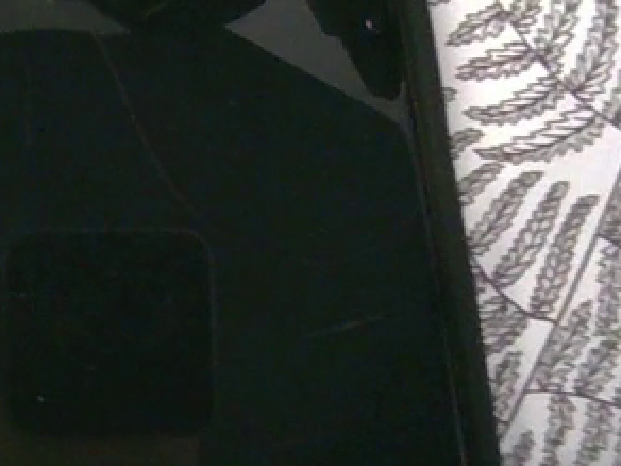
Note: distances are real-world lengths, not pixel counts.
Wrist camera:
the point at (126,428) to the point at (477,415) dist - 3.8 centimeters
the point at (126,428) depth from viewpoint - 9.3 centimeters
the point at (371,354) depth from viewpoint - 10.2 centimeters
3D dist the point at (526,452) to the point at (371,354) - 2.4 centimeters
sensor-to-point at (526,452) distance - 11.3 centimeters
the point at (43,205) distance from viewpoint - 9.3 centimeters
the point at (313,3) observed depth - 10.6 centimeters
